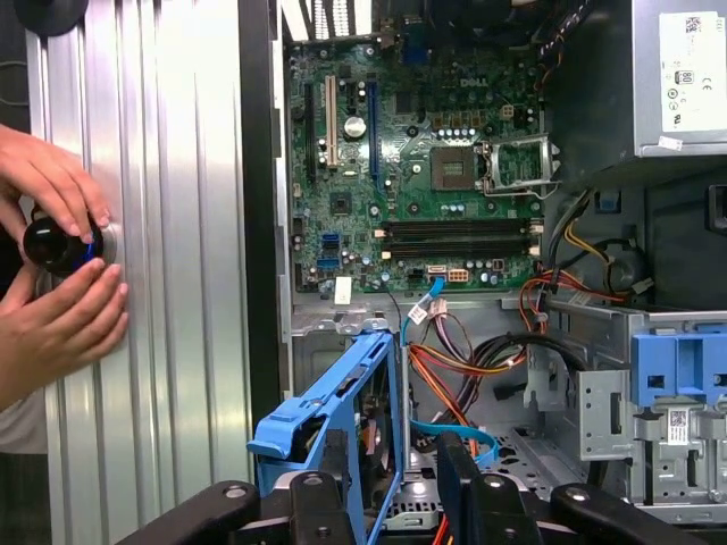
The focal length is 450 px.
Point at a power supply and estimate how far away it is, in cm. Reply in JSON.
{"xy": [682, 68], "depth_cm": 29.6}
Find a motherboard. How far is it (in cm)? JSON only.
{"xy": [420, 170], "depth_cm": 44.2}
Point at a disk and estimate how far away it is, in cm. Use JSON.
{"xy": [324, 402], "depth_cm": 21.0}
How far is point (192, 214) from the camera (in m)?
0.462
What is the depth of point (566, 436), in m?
0.402
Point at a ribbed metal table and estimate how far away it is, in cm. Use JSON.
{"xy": [172, 285], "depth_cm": 46.5}
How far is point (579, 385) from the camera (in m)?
0.301
